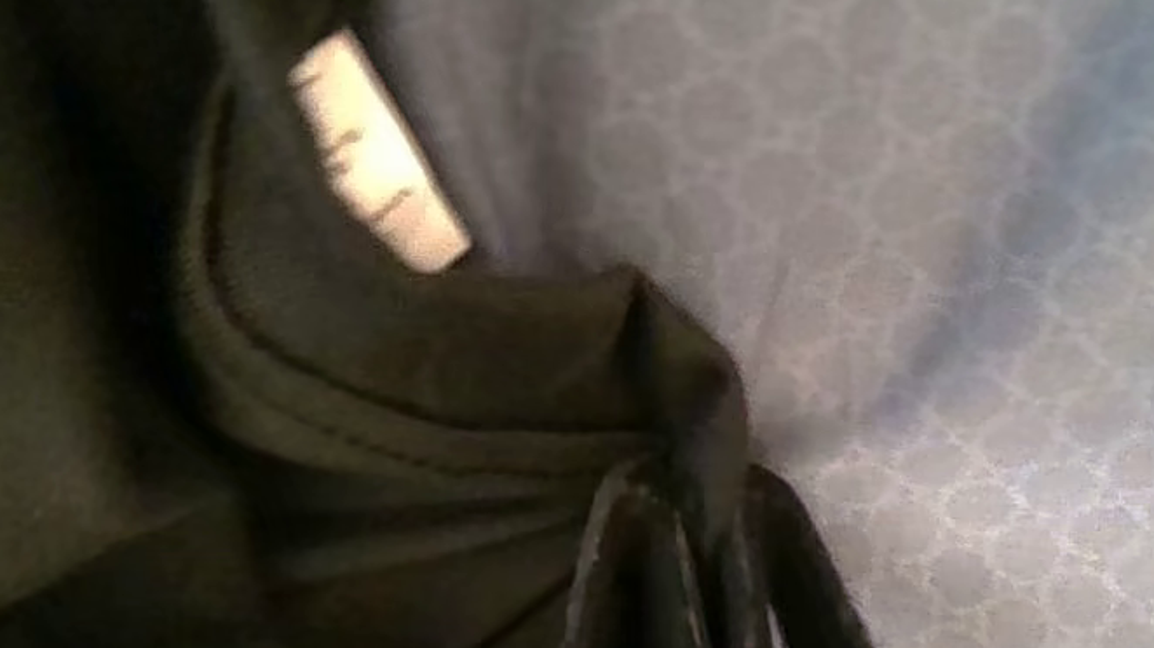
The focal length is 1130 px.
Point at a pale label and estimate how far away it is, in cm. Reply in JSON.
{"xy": [379, 154], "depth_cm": 10.5}
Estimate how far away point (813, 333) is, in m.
0.12
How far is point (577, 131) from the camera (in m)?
0.11
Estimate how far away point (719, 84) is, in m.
0.11
